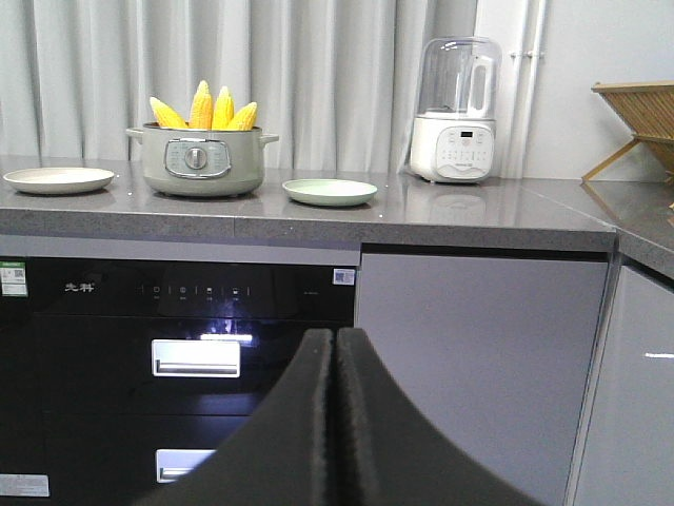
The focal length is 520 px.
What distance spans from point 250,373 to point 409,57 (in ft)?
3.181

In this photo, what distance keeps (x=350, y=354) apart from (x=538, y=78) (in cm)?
156.9

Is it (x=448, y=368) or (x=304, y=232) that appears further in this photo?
(x=448, y=368)

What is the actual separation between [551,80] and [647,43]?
10.93 inches

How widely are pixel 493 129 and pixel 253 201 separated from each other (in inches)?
26.53

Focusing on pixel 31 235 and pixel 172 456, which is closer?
pixel 31 235

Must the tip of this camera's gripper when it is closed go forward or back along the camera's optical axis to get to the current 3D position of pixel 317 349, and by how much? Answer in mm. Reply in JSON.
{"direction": "back", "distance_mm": 17}

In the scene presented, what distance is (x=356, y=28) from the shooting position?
146.0 centimetres

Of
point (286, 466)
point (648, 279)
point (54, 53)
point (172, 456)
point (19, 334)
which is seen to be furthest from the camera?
point (54, 53)

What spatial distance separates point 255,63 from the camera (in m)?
1.466

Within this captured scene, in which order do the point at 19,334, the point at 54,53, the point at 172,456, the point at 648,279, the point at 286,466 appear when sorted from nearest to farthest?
the point at 286,466 < the point at 648,279 < the point at 19,334 < the point at 172,456 < the point at 54,53

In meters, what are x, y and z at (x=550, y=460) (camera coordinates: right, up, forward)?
(0.435, -0.461, 1.082)

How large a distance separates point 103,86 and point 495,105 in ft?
3.489

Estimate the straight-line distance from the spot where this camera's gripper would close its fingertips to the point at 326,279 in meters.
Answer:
0.848

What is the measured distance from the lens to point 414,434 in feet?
0.248

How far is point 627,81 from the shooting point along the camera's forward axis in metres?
1.499

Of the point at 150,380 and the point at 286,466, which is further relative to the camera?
the point at 150,380

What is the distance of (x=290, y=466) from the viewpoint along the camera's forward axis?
0.066m

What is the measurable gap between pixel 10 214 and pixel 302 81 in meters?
0.852

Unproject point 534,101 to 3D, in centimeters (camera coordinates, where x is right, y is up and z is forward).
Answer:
(56.2, 38.6, 150.6)

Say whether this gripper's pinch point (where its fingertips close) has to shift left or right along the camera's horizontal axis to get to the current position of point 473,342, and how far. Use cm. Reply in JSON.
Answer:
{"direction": "right", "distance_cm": 25.9}

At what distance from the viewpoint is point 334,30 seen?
1419 mm

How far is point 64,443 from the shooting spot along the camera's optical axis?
103.2 cm

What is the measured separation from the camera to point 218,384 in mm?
1015

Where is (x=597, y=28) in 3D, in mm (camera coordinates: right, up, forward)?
(719, 575, 1459)

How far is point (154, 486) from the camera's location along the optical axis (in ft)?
3.512

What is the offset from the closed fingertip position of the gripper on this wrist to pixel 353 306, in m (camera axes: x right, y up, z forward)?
(0.028, -0.103, 0.862)
